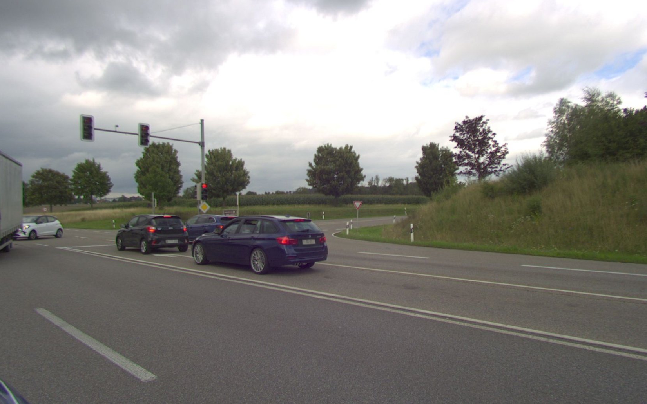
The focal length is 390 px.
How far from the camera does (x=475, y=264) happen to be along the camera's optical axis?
11.4 metres

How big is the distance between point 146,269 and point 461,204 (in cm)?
2128

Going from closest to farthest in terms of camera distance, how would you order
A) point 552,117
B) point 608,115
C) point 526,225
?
point 526,225 < point 608,115 < point 552,117

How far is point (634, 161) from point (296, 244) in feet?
75.8

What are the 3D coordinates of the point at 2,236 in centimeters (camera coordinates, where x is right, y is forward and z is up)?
(-1102, 1345, -114)

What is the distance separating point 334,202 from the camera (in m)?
66.4

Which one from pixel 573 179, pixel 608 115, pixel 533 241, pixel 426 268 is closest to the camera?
pixel 426 268

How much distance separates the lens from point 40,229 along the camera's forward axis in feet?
79.3

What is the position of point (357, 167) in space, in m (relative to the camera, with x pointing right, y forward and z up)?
(5.73, 64.61, 5.53)

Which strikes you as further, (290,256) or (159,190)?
(159,190)

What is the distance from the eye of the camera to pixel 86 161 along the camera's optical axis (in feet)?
225

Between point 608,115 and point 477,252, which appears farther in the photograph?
point 608,115

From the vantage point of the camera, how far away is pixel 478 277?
909 cm

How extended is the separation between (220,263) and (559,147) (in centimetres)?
3953

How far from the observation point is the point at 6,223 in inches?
551

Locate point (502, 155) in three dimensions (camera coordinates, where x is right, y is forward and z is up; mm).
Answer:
(17167, 37589, 4379)

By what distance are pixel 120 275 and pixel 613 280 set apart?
1143 cm

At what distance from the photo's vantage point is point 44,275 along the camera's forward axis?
32.0 feet

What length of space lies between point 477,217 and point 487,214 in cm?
67

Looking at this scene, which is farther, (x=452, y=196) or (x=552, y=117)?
(x=552, y=117)

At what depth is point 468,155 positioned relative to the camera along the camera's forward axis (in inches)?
1529

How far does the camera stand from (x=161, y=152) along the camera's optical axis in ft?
241

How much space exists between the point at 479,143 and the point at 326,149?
29611 millimetres
